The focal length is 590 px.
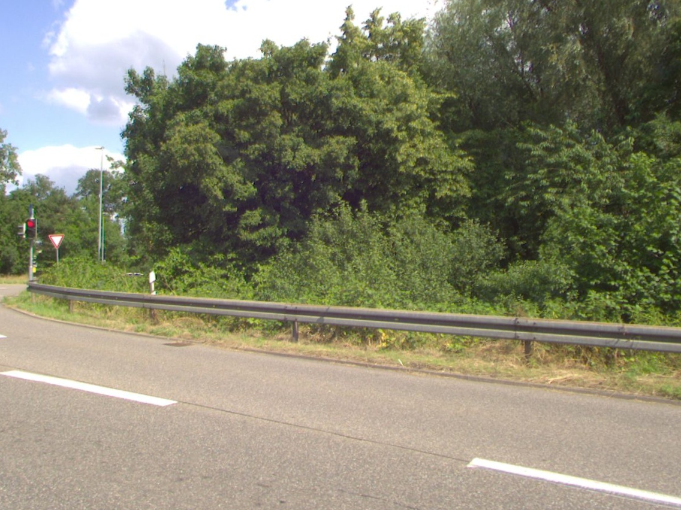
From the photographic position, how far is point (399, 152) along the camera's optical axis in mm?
23211

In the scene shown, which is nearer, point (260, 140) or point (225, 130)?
point (260, 140)

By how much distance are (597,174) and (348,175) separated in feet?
32.2

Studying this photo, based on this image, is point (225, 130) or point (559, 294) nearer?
point (559, 294)

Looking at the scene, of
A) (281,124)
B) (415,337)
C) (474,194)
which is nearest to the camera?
(415,337)

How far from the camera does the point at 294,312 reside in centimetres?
1052

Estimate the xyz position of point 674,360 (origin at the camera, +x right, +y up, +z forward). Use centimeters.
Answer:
(455, -139, 860)

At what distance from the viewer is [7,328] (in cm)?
1195

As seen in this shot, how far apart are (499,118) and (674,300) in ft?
56.7

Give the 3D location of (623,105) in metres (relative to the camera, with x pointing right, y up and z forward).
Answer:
(10.84, 5.56, 23.86)

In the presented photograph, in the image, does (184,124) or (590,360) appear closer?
(590,360)

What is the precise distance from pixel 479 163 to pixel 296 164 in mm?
8918

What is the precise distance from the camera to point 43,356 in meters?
8.53

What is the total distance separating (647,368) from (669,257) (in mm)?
3622

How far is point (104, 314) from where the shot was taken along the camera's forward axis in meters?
14.8

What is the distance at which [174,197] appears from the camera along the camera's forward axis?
87.0 feet

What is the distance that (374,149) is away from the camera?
78.5 feet

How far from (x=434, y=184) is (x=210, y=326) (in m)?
14.3

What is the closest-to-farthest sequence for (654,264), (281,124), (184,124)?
1. (654,264)
2. (281,124)
3. (184,124)

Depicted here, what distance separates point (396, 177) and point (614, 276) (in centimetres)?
1383

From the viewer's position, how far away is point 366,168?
25.0 m

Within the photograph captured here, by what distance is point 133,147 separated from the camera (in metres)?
29.2

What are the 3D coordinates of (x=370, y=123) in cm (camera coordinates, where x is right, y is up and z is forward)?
(118, 520, 2429)
